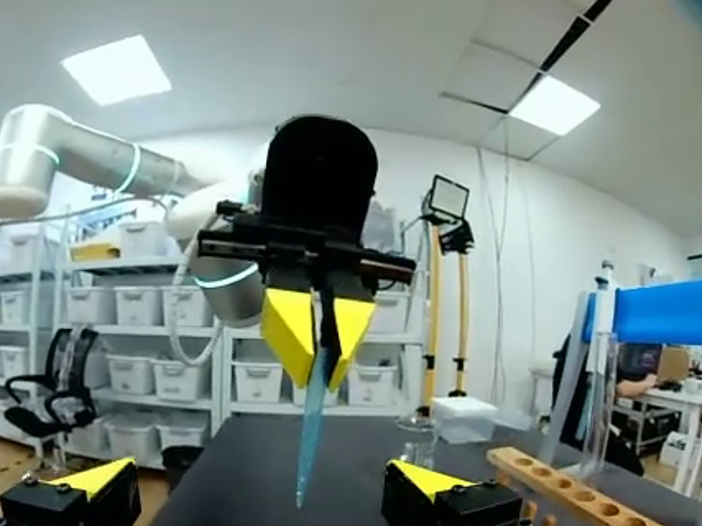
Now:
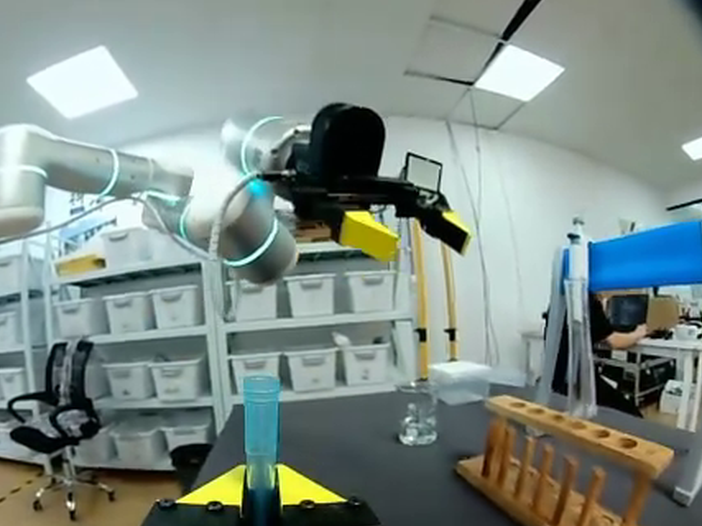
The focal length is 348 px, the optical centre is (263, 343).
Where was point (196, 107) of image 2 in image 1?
[228, 107]
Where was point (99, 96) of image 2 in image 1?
[132, 85]
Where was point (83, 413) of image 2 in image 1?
[79, 401]
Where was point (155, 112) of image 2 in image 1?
[189, 107]
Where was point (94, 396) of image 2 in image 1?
[93, 386]
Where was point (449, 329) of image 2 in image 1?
[458, 358]
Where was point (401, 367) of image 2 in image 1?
[406, 392]
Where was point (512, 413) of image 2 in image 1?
[516, 471]
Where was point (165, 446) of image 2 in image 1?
[158, 444]
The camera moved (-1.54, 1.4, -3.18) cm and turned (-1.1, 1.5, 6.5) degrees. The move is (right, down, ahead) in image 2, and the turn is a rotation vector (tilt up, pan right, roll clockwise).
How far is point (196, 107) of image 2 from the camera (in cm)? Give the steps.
Match in image 1: (228, 107)
Lens distortion: too large to triangulate
Estimated depth ≈ 216.0 cm
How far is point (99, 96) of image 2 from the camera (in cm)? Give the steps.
Match in image 1: (132, 85)
Lens distortion: too large to triangulate
Estimated depth ≈ 172.5 cm
